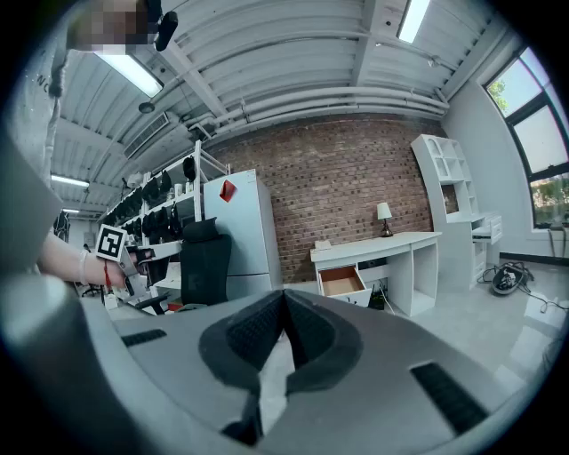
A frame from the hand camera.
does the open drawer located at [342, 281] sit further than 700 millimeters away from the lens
yes
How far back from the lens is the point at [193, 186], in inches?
roughly 42.4 inches
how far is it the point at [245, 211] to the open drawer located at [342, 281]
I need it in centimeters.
roughly 94.7 centimeters
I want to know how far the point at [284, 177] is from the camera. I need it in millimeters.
roughly 1601 millimeters
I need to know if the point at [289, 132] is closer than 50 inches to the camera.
no
